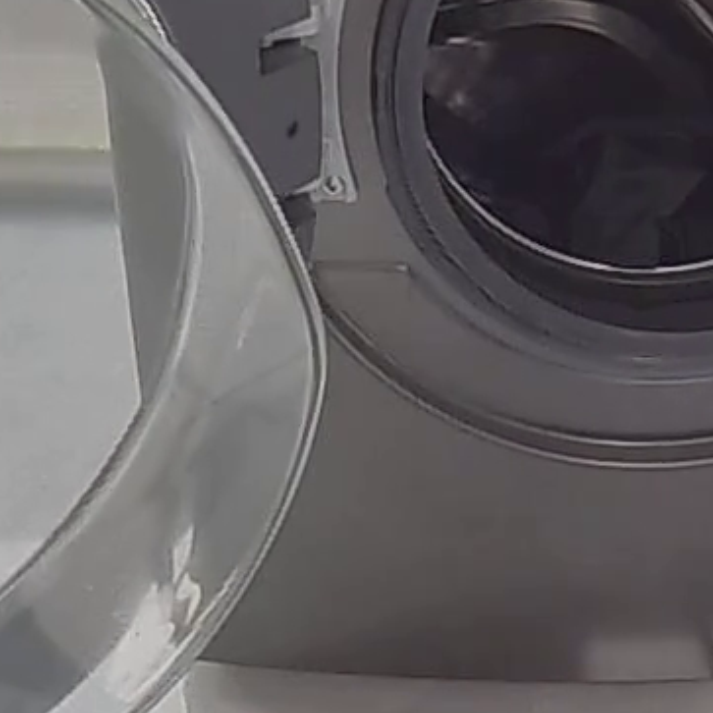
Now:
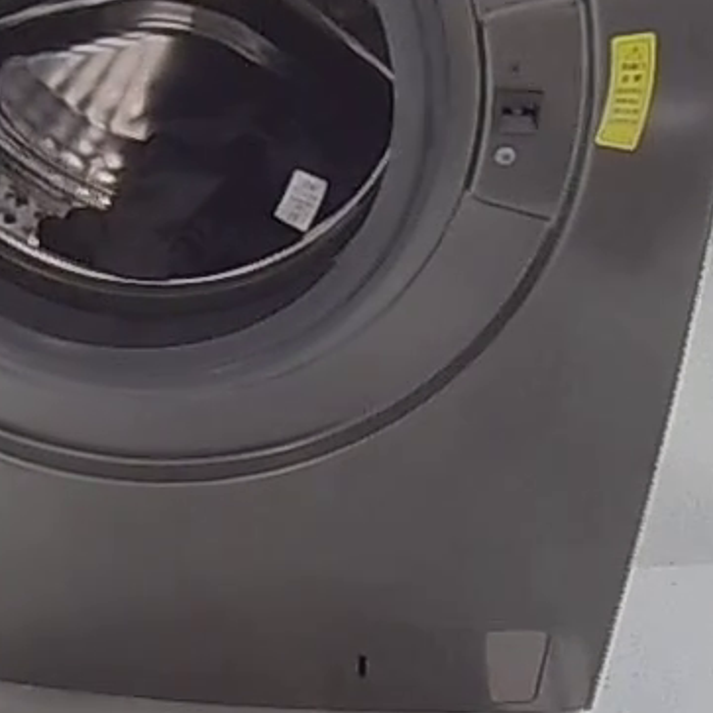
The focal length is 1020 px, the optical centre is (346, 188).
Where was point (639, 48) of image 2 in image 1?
out of view
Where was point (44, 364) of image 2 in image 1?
[584, 351]
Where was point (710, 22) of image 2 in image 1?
out of view
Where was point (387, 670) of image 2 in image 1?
out of view
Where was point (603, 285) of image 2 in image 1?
out of view
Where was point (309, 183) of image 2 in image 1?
out of view
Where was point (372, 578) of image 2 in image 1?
out of view
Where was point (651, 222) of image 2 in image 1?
out of view
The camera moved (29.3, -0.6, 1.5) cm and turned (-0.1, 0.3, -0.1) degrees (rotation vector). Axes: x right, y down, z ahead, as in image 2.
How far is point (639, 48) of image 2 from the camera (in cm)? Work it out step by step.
In image 1: out of view, so can't triangulate
Estimated depth ≈ 43.2 cm
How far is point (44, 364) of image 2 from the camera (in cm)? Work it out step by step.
In image 1: (584, 351)
Lens distortion: too large to triangulate
Estimated depth ≈ 53.8 cm
